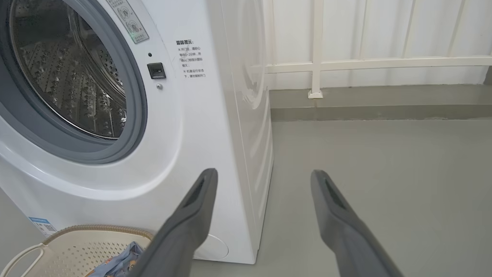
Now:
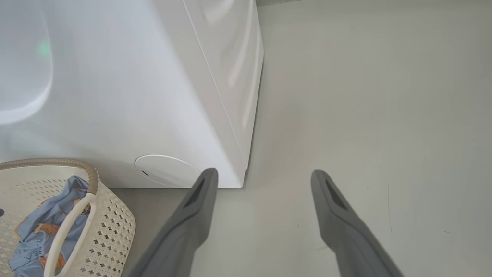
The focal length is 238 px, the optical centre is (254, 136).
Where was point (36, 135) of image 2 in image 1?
[122, 209]
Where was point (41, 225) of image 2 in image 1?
[108, 276]
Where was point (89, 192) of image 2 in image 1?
hidden
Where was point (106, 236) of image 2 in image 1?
out of view
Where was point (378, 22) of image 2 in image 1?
[359, 145]
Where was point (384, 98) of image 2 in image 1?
[361, 205]
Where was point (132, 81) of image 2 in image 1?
hidden
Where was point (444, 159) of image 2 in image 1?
[402, 256]
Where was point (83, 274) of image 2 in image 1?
out of view
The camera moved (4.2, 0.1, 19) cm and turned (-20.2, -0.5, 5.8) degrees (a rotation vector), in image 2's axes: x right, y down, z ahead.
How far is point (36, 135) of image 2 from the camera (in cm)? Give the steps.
Match in image 1: (122, 209)
Lens distortion: too large to triangulate
Depth by eye ≈ 31.7 cm
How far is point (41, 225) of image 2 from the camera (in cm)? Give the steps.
Match in image 1: (108, 276)
Lens distortion: too large to triangulate
Depth by eye ≈ 30.9 cm
